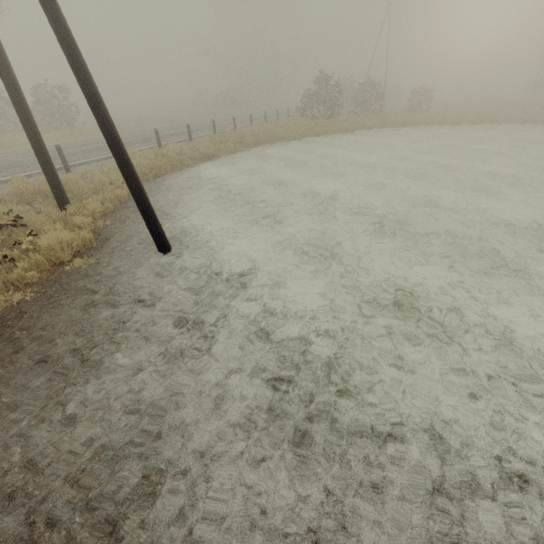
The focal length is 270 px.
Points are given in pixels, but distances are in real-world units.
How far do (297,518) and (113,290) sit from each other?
14.3ft

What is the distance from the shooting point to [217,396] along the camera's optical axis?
320 cm

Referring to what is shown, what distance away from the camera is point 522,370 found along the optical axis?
349cm

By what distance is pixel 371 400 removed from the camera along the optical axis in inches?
124

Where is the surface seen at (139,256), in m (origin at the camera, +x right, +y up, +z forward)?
(-2.84, 0.34, 5.85)

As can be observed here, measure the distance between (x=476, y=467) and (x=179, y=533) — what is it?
2.74m

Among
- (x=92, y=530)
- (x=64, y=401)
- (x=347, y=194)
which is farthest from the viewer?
(x=347, y=194)

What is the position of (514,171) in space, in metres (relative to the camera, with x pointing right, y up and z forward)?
(10.06, 4.18, 11.28)

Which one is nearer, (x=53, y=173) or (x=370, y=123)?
(x=53, y=173)

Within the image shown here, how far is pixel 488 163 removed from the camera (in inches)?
489

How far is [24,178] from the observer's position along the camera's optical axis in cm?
941

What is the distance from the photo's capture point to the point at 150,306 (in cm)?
451

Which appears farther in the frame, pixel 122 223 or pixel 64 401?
pixel 122 223

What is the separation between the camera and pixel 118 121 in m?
26.7

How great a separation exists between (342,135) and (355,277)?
58.2 ft

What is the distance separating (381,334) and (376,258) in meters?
2.24

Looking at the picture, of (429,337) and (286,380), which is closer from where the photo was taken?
(286,380)

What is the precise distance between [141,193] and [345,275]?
4307 mm

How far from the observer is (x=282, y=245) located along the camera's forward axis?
6.29 metres

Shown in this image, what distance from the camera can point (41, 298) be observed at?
4.66 m

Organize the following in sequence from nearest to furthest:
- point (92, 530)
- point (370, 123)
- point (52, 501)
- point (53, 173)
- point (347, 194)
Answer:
1. point (92, 530)
2. point (52, 501)
3. point (53, 173)
4. point (347, 194)
5. point (370, 123)
